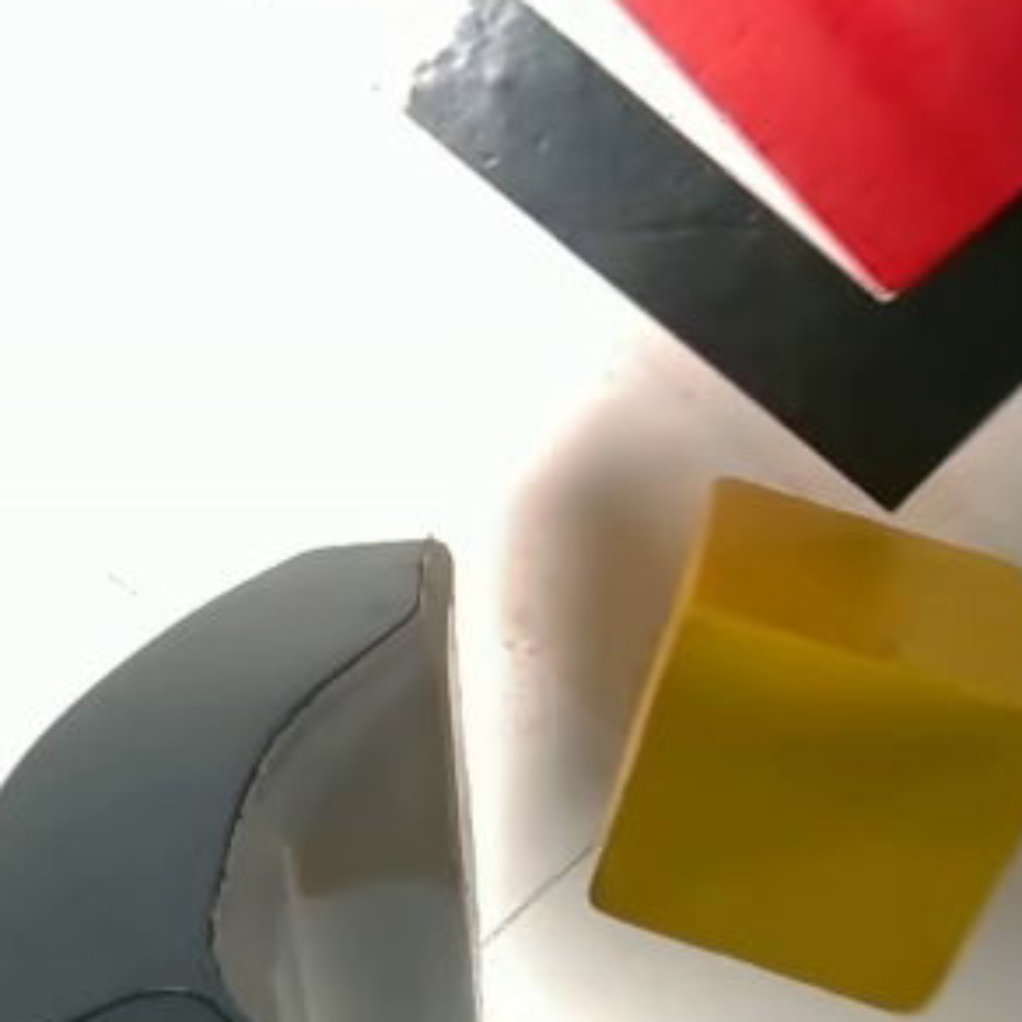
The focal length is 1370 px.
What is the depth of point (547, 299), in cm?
16.6
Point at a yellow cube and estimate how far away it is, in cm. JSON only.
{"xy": [845, 757], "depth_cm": 13.9}
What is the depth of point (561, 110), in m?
0.16
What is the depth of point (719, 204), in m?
0.16
